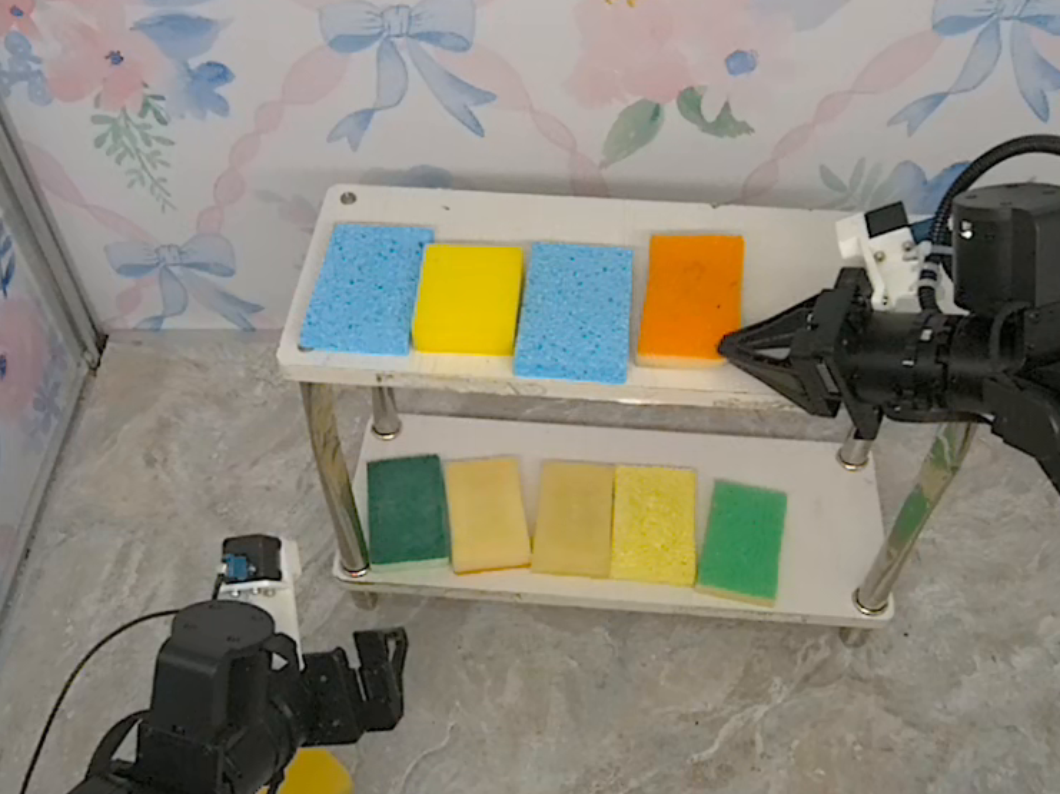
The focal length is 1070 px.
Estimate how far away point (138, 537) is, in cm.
106.3
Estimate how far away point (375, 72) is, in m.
1.019
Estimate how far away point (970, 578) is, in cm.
103.6
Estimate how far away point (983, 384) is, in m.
0.591
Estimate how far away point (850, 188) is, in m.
1.115
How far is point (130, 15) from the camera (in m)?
0.966
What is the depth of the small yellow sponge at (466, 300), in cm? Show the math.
True size ~ 7.4 cm
Edge pixels: (414, 300), (519, 300)
Apparent size = 519 - 414 = 105 px
Distance from the camera = focal length * true size / apparent size = 1070 * 7.4 / 105 = 75.4 cm
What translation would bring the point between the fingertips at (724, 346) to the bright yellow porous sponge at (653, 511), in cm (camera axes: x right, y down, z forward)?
-1.9, 12.6, 26.5
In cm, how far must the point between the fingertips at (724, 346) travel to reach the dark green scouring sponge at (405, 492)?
38.8
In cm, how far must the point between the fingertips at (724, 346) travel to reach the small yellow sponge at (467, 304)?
18.0
